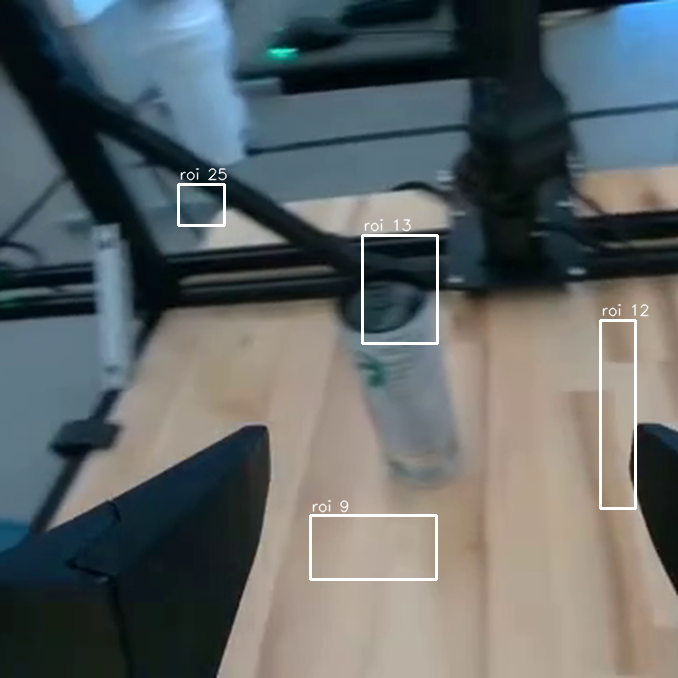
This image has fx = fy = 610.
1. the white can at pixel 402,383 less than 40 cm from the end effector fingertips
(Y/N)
Y
